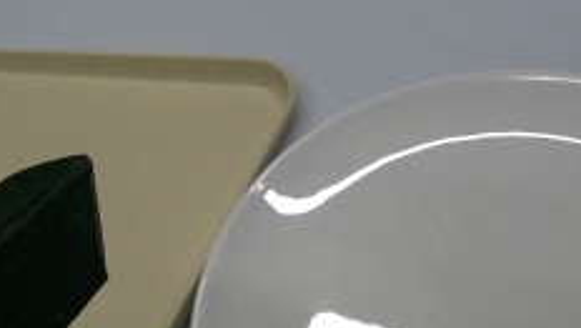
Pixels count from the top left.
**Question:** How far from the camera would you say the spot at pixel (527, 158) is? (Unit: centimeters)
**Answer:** 20.5 cm

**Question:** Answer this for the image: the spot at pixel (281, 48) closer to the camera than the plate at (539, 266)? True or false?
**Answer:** false

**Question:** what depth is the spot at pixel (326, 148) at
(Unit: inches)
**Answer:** 8.6 in

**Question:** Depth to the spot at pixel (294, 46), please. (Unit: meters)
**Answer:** 0.311 m

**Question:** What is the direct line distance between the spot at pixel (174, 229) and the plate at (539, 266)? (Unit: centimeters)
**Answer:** 14.0 cm

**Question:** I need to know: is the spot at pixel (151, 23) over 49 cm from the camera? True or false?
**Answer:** false

